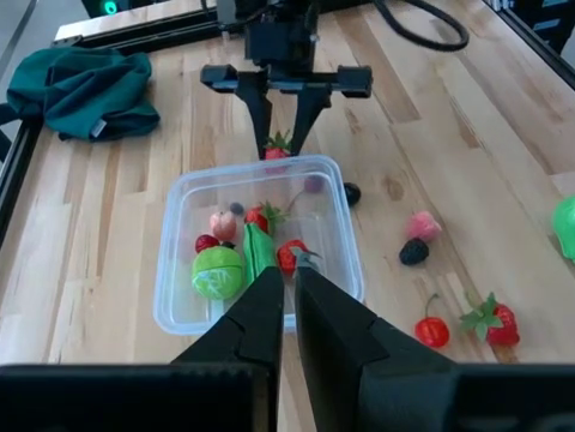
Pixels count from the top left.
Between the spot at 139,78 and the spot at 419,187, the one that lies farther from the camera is the spot at 139,78.
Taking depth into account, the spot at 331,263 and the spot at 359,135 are 8 inches apart.
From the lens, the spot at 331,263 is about 16 inches away.
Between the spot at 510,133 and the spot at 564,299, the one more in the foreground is the spot at 564,299.
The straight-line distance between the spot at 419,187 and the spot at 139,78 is 17 inches.
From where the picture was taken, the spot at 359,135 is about 20 inches away.
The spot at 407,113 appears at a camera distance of 20 inches.
